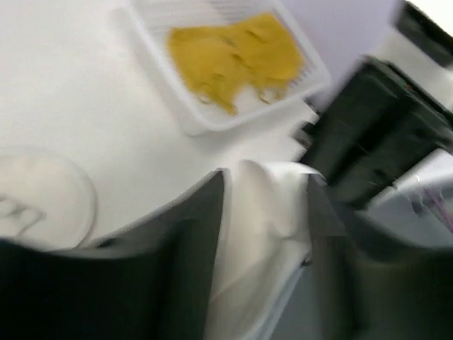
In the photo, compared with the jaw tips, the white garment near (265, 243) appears lower.
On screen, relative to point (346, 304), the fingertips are higher.
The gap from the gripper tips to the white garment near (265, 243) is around 2.8 cm.
